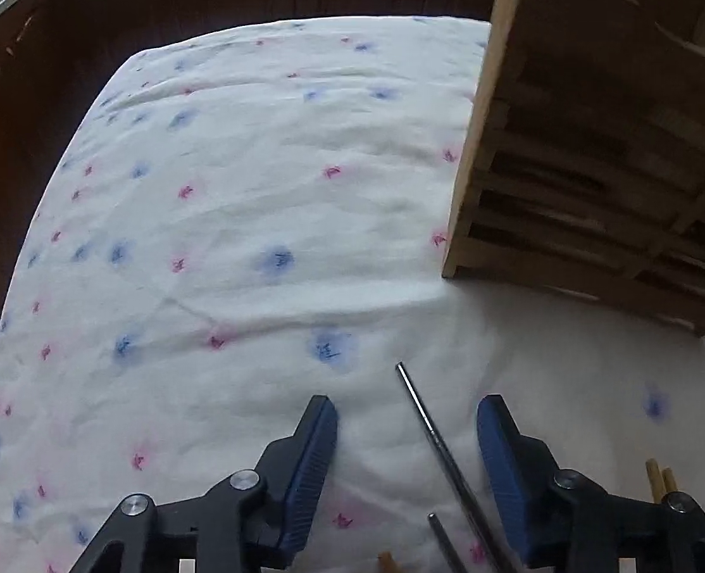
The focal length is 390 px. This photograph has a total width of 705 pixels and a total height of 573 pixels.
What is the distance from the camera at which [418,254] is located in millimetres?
166

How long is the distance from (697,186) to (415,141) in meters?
0.146

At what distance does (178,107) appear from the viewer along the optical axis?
0.226m

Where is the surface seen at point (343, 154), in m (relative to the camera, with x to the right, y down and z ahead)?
(-0.006, -0.068, 0.196)

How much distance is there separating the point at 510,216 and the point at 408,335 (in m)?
0.059

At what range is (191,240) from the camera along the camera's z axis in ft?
0.563

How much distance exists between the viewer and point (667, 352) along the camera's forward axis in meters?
0.140

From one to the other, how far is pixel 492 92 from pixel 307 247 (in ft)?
0.338

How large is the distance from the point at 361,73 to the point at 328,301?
6.64 inches

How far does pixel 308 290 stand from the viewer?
0.158 meters

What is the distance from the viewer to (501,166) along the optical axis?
0.346 feet

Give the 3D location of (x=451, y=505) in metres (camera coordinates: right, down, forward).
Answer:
(0.032, 0.075, 0.117)

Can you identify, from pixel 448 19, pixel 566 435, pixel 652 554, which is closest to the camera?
pixel 652 554

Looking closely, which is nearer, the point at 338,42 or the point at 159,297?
the point at 159,297

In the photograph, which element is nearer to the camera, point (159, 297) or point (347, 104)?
point (159, 297)

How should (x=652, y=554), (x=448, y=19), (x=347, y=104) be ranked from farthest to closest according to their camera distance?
(x=448, y=19) > (x=347, y=104) > (x=652, y=554)

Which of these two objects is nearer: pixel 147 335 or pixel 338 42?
pixel 147 335

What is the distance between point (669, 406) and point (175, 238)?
242mm

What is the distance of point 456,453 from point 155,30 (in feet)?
4.513

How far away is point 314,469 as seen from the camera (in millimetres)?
94

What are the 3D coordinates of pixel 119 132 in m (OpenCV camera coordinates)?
(-0.162, -0.105, 0.220)

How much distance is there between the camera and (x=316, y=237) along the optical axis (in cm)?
17.1

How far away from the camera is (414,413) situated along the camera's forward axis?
13.3cm
